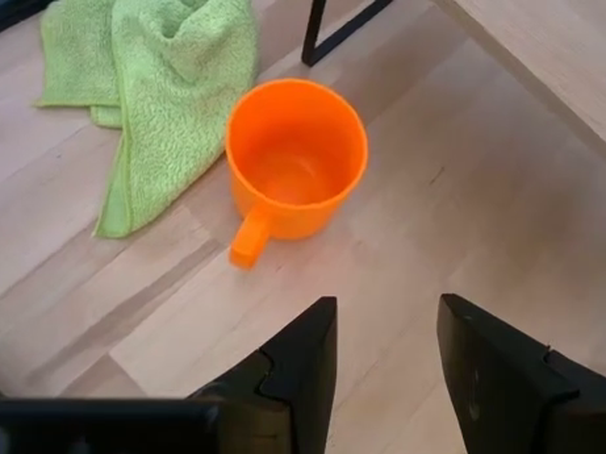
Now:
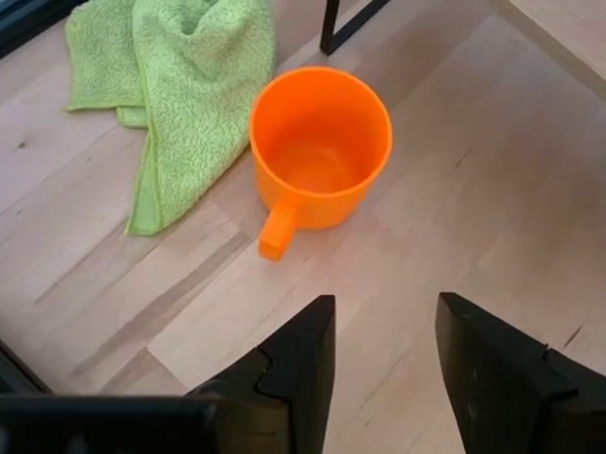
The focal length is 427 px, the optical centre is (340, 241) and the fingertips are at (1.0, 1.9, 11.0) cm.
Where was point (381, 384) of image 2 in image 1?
[351, 395]
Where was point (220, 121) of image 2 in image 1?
[197, 126]
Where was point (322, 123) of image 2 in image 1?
[299, 134]
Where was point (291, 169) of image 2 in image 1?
[266, 179]
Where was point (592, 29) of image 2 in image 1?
[562, 61]
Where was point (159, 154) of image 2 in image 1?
[133, 156]
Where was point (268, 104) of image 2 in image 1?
[245, 113]
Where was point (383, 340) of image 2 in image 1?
[353, 351]
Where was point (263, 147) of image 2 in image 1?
[239, 156]
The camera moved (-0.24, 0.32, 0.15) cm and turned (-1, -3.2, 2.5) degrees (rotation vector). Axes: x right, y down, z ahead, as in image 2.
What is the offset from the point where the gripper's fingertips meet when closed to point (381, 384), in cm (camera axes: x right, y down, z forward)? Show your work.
Match in image 1: (351, 395)
Lens distortion: small
Corrected for the turn = (351, 395) rotated by (1, 3.2, -2.5) degrees = (381, 386)
Parallax in y = 386 − 384 = 2 px, too small to triangulate
Depth ≈ 31.3 cm
Right of the camera ≈ 3.1 cm
Down from the camera ≈ 10.6 cm
Offset = (right, down, depth) − fingertips = (3.1, 10.6, 31.3) − (1.0, 1.9, 11.0) = (2.1, 8.7, 20.3) cm
Between the fingers? no
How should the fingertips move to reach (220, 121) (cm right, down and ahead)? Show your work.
Match in image 1: (197, 126)
Lens distortion: small
Corrected for the turn = (197, 126) rotated by (1, 3.2, -2.5) degrees = (218, 126)
Parallax in y = 126 − 121 = 5 px, too small to triangulate
Depth ≈ 32.8 cm
Right of the camera = (x − centre x) × depth / focal length = (220 − 340) × 32.8 / 427 = -9.2 cm
Down from the camera = (y − centre y) × depth / focal length = (121 − 241) × 32.8 / 427 = -9.2 cm
Offset = (right, down, depth) − fingertips = (-9.2, -9.2, 32.8) − (1.0, 1.9, 11.0) = (-10.2, -11.1, 21.8) cm
Between the fingers? no
